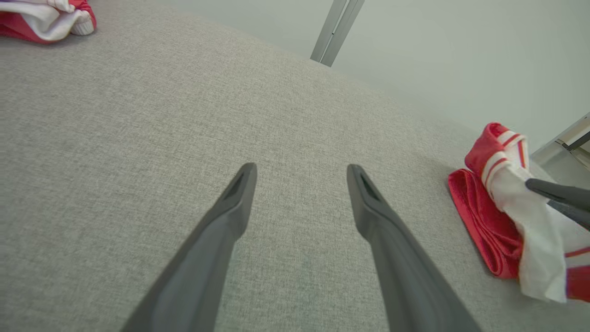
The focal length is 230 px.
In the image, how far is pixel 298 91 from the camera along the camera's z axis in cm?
28.2

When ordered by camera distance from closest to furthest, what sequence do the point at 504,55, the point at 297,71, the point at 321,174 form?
the point at 321,174, the point at 297,71, the point at 504,55

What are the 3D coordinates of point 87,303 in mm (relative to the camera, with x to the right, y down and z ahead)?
(-100, 71, 101)

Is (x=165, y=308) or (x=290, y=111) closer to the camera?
(x=165, y=308)

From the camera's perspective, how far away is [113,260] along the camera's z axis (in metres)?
0.114

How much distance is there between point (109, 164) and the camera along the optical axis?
14.2 cm

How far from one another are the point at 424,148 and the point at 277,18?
1.816 feet

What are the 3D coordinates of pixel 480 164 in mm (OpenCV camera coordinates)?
(199, 8, 235)

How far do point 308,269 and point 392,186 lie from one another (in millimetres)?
125

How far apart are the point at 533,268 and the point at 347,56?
653 millimetres

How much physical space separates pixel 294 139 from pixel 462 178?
201 millimetres

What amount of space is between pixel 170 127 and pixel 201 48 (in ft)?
0.493

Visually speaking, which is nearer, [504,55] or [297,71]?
[297,71]

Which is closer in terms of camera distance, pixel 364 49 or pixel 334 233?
pixel 334 233

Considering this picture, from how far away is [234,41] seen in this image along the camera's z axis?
327 millimetres

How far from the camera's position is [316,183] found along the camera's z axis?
19.2cm

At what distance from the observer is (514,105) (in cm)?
75.6

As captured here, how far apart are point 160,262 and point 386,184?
197 millimetres

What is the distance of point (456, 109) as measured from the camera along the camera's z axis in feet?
2.561

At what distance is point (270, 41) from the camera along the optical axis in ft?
2.203

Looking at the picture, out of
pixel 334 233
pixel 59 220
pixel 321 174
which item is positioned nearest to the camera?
pixel 59 220

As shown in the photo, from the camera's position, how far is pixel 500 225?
21.9cm

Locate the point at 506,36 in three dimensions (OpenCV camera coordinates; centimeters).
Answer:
(61.5, -34.9, 61.9)
